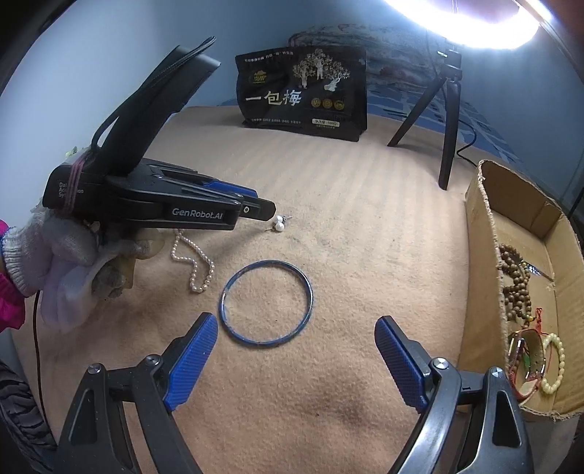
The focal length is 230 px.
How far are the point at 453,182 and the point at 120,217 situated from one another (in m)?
0.369

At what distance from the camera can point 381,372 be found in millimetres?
125

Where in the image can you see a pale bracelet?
[555, 365]

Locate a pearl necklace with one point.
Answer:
(193, 263)

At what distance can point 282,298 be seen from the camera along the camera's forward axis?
0.544ft

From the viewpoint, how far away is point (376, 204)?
0.224 meters

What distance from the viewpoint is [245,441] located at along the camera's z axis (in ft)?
0.338

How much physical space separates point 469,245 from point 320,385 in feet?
0.631

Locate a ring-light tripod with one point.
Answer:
(449, 128)

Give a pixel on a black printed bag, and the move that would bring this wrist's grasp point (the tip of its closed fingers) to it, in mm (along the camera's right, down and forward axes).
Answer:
[303, 98], offset (15, -295, 183)

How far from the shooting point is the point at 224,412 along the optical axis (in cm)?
11.5

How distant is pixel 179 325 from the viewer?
155 millimetres

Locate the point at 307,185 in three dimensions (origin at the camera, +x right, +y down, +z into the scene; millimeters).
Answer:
(15, -78, 250)

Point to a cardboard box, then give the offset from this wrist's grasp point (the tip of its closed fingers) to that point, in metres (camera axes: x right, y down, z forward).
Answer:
(478, 255), offset (0.154, -0.034, 0.012)

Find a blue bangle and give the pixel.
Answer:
(266, 303)

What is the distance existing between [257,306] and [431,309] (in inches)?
5.34

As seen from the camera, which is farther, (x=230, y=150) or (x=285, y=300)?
(x=230, y=150)

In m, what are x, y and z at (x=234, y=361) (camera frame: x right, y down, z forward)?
(-0.041, 0.075, 0.138)

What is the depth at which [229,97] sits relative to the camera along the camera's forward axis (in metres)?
0.659

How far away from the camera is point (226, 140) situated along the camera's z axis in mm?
354

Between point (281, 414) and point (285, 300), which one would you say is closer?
point (281, 414)

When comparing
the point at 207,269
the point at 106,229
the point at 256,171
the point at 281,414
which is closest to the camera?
the point at 106,229

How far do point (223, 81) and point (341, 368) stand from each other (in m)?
0.869
